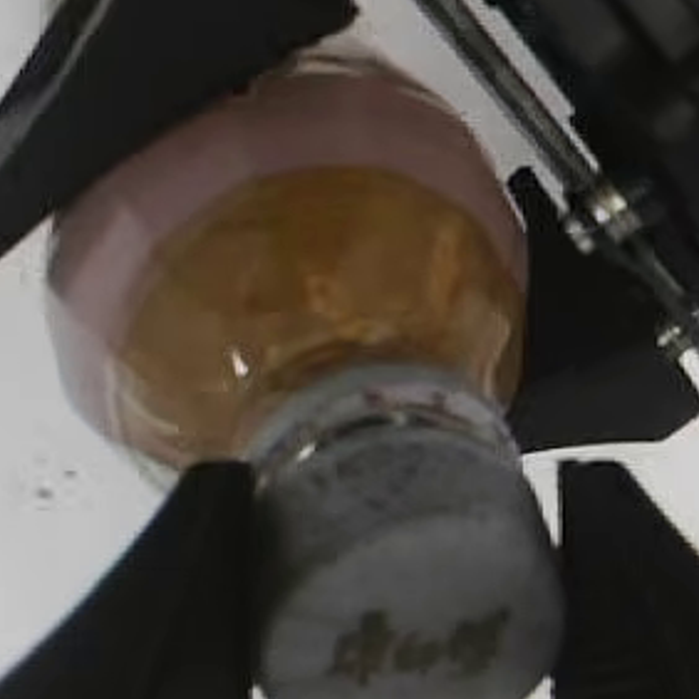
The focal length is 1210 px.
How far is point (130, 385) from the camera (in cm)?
13.7
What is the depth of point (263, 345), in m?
0.13
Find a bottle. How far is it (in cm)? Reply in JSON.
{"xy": [286, 291], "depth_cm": 13.1}
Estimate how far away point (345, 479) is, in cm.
10.8
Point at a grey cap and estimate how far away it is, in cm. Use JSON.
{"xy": [412, 606], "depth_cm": 10.5}
